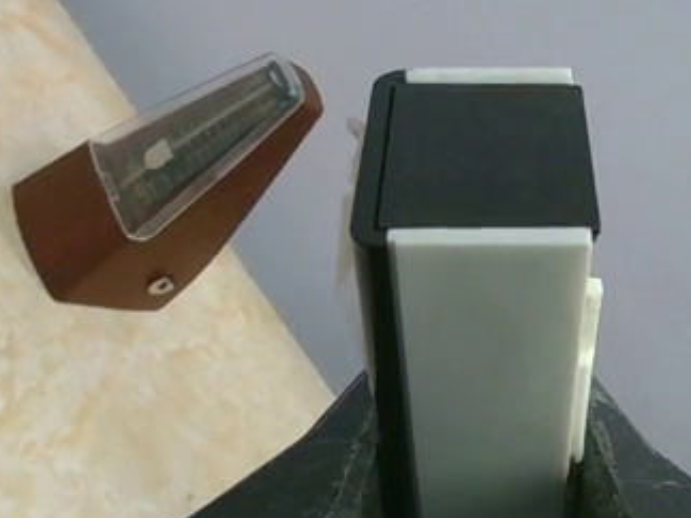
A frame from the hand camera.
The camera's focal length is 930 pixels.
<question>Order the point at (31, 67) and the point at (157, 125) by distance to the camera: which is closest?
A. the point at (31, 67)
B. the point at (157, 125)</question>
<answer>B.</answer>
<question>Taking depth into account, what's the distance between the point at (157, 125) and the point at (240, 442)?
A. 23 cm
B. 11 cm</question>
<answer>A.</answer>
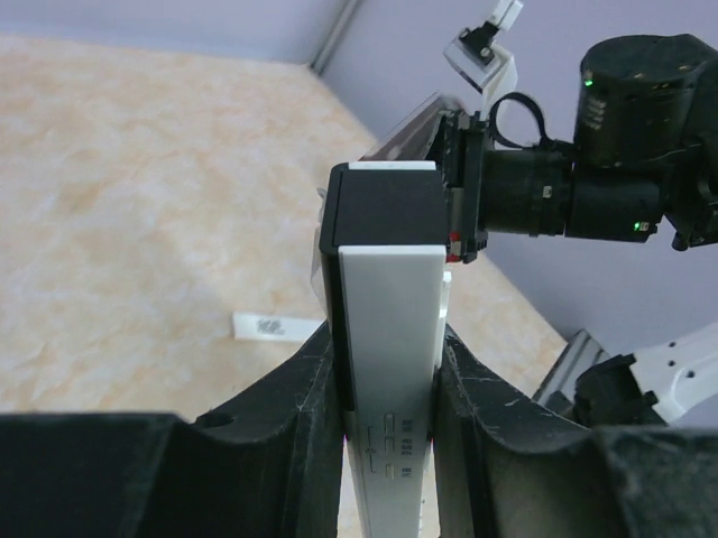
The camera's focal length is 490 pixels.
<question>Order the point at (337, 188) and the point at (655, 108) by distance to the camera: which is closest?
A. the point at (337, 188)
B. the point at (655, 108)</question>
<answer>A.</answer>
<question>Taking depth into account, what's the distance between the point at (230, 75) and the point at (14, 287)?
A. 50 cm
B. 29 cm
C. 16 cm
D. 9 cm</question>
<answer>A.</answer>
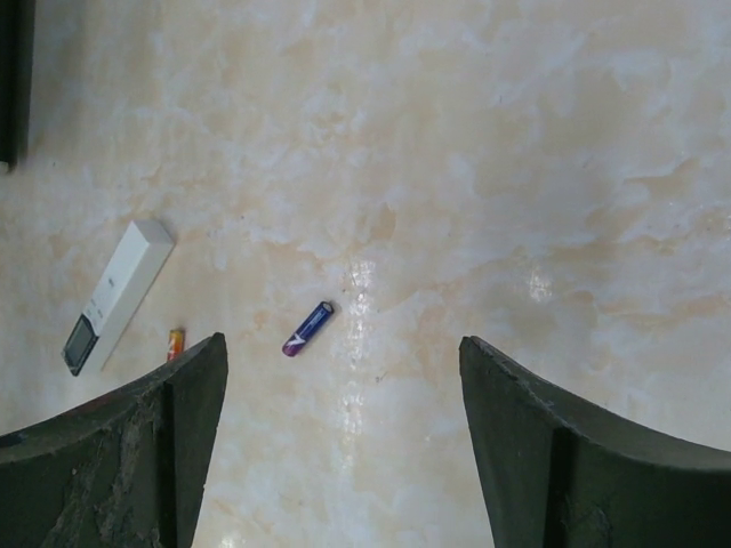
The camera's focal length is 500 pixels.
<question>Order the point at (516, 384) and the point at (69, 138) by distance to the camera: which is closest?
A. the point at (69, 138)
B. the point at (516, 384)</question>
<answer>B.</answer>
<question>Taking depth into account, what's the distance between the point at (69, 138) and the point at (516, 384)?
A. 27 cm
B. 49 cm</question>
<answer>B.</answer>
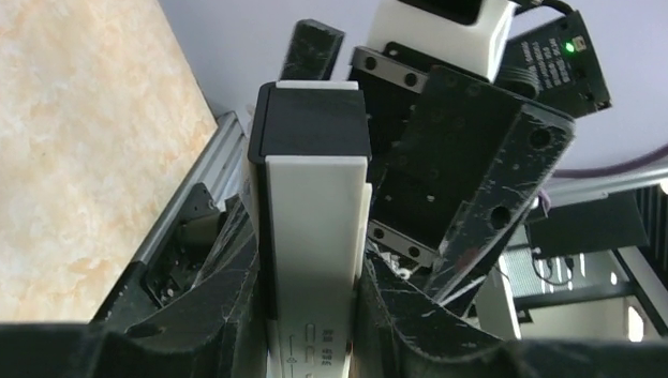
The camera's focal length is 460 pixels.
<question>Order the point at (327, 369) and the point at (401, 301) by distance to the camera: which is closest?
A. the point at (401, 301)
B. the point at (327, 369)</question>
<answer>A.</answer>
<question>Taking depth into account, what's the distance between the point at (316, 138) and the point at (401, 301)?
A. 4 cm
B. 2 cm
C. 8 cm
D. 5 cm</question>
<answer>A.</answer>
